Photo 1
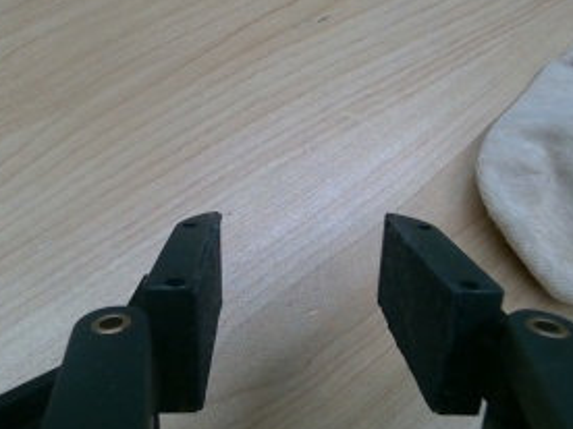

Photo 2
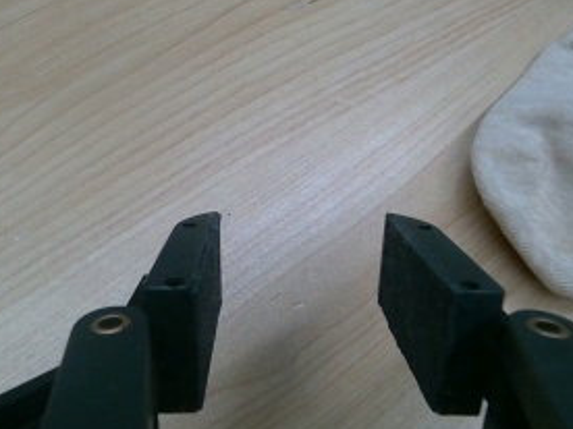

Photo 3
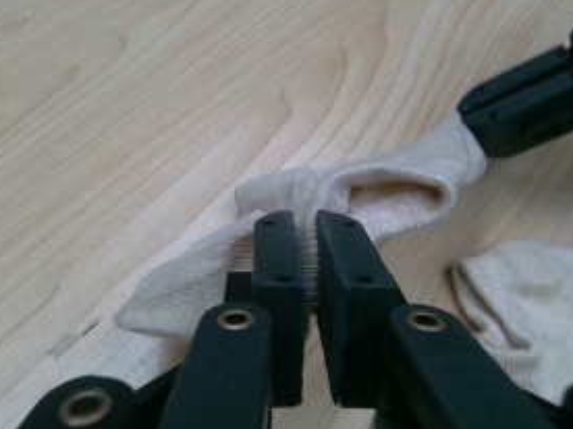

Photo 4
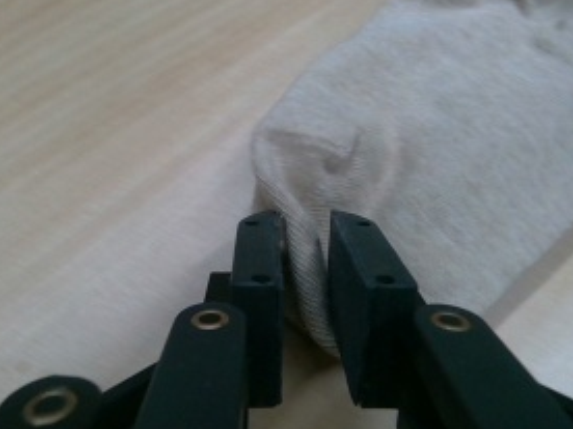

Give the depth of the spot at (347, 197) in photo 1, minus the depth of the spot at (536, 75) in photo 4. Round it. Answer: 0.03 metres.
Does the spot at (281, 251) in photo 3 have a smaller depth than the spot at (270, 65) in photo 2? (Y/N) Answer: Y.
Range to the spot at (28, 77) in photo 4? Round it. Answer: 0.15 metres.
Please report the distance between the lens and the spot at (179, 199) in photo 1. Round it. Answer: 0.16 metres.
